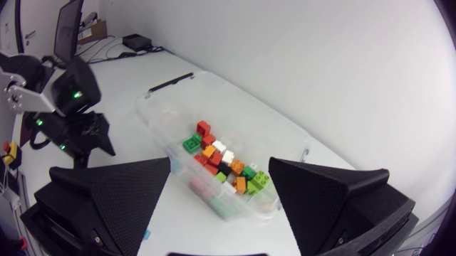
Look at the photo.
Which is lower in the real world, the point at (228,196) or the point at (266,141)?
The point at (266,141).

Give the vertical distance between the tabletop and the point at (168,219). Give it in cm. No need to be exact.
Around 0 cm.

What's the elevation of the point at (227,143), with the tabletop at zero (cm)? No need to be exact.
Around 4 cm.

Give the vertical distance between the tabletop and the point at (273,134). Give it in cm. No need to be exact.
Around 14 cm.

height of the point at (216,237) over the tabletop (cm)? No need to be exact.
Around 0 cm.

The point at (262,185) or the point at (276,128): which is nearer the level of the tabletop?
The point at (262,185).

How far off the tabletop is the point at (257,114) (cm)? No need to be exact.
Around 15 cm.

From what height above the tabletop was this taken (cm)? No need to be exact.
Around 35 cm.

